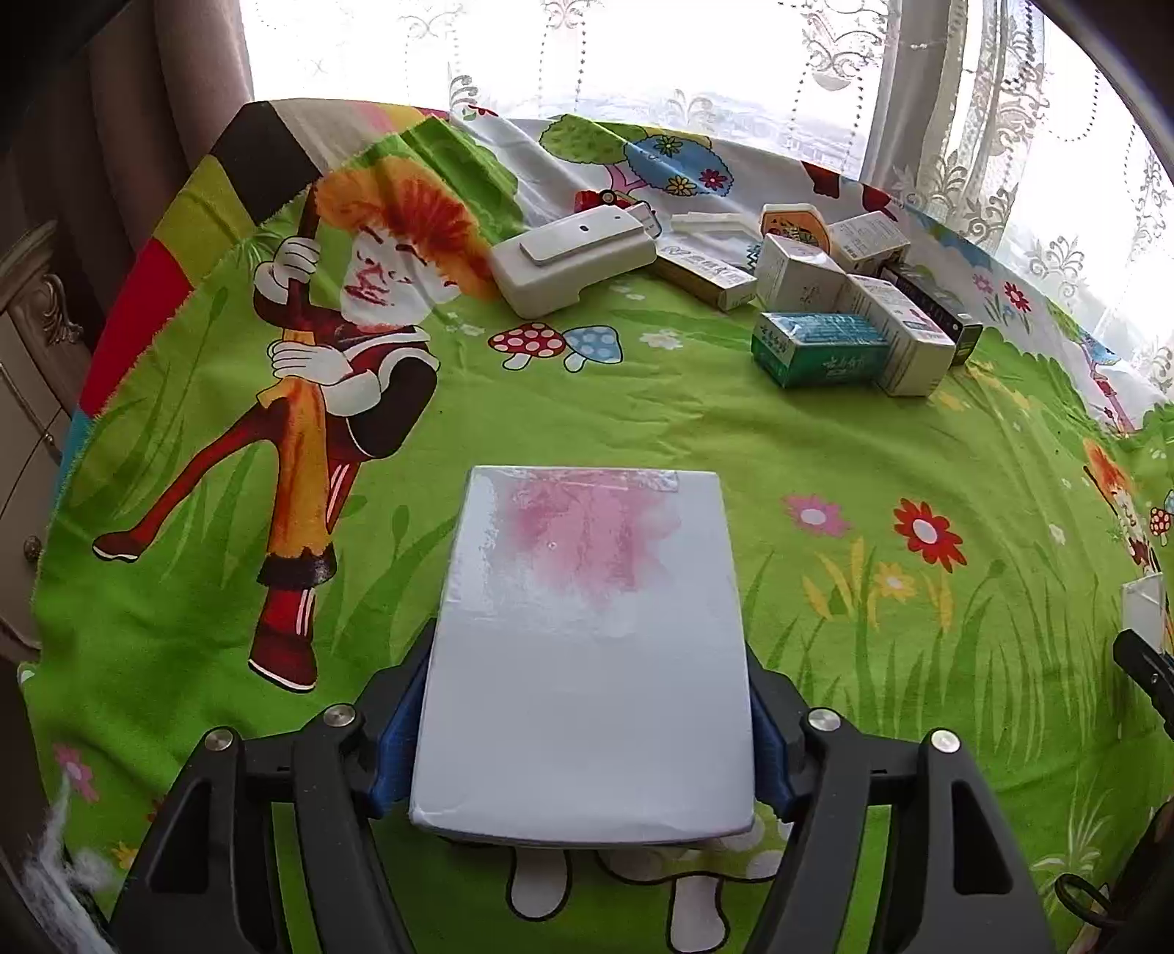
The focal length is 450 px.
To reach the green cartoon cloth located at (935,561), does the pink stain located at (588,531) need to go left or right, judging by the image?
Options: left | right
right
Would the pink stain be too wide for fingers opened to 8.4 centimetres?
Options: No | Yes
No
